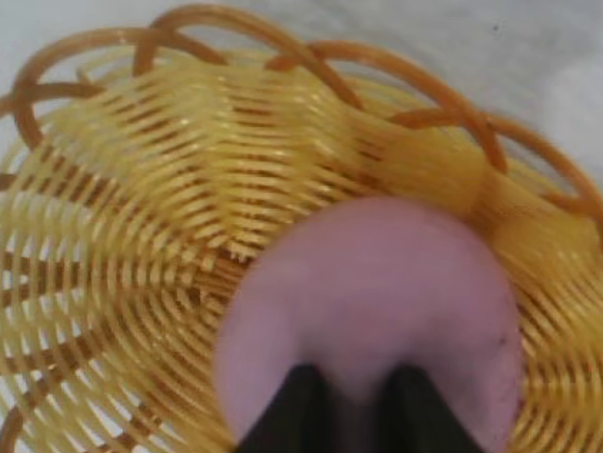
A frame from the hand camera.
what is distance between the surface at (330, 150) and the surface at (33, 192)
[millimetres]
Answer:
60 millimetres
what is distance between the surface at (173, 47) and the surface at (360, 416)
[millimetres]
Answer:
73 millimetres
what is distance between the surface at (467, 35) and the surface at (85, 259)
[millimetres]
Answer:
95 millimetres
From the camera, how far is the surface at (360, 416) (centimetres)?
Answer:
11.7 centimetres
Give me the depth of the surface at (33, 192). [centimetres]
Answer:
15.3 centimetres
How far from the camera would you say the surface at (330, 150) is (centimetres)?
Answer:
14.7 centimetres
